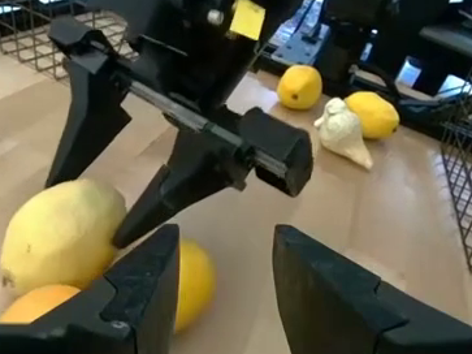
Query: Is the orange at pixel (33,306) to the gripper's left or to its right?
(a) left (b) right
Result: (a) left
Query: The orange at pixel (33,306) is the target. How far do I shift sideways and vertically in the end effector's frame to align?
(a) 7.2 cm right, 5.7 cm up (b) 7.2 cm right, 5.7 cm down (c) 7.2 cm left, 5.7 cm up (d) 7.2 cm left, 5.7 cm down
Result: (d) 7.2 cm left, 5.7 cm down
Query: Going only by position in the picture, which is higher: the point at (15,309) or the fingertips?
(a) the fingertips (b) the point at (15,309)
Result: (a) the fingertips
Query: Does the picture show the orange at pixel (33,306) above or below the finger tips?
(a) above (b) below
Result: (b) below
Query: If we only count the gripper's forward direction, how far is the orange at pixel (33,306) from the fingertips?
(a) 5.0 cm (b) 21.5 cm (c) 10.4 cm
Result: (a) 5.0 cm
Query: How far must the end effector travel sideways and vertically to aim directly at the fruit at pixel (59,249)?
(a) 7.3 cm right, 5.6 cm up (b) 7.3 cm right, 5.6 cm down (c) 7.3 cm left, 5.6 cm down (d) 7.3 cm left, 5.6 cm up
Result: (c) 7.3 cm left, 5.6 cm down
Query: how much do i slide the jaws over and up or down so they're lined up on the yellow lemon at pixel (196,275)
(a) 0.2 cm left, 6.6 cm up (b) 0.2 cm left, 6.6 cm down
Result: (b) 0.2 cm left, 6.6 cm down
